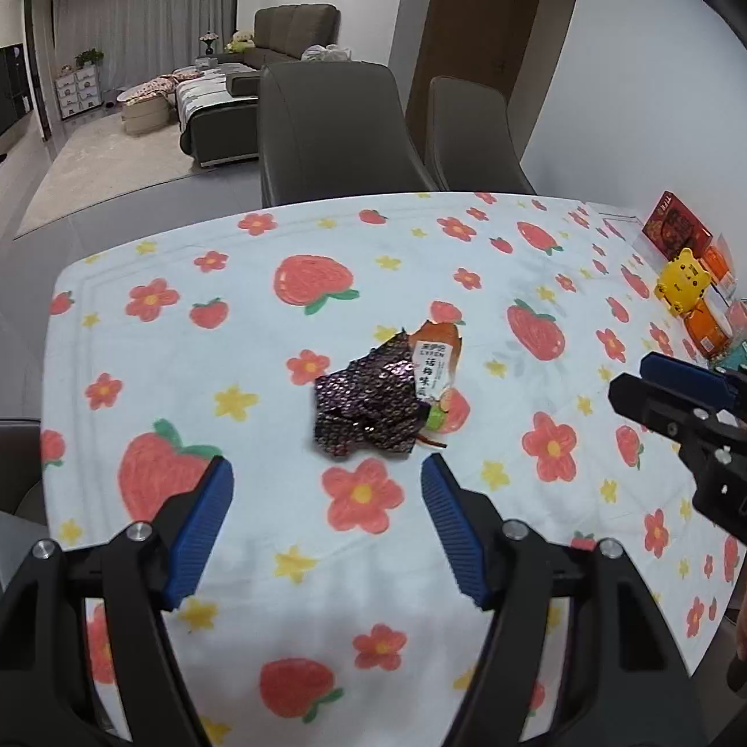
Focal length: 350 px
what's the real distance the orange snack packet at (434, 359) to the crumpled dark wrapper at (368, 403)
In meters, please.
Somewhere around 0.077 meters.

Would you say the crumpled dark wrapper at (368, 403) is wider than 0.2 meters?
no

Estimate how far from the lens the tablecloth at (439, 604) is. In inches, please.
7.4 inches from the camera.

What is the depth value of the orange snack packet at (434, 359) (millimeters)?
Maybe 259 millimeters.

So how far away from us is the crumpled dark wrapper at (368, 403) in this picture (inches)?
That's 8.4 inches.

